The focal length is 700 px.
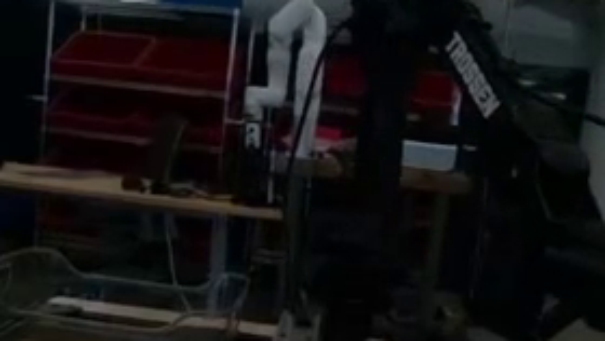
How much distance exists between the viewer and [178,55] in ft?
11.652

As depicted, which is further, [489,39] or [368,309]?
[368,309]

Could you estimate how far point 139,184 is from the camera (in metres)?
3.102

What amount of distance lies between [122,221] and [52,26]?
3.735ft

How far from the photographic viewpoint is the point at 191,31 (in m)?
3.725

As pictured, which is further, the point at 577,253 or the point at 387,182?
the point at 387,182

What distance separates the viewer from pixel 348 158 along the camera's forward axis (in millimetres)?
783

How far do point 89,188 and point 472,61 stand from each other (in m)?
2.324

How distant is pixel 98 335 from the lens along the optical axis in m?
0.766

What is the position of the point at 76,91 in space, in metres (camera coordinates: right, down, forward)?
(-1.126, -0.388, 3.508)

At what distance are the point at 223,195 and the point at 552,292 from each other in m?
2.576

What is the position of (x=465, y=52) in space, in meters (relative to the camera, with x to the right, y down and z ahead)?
(0.146, -0.105, 0.651)

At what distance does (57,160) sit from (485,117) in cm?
318.0

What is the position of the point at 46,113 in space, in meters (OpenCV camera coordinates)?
(-1.276, -0.281, 3.490)

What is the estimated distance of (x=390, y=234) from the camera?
0.735 m

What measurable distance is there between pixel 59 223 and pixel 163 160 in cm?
87.1

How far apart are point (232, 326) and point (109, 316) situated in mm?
153

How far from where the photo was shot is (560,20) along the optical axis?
15.390 feet

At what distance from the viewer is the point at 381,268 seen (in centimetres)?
73.1

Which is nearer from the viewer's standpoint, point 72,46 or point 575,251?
point 575,251

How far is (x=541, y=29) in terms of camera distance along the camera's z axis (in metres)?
4.691

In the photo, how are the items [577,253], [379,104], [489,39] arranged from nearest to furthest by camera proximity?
1. [577,253]
2. [489,39]
3. [379,104]

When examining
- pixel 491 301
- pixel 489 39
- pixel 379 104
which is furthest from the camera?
pixel 379 104
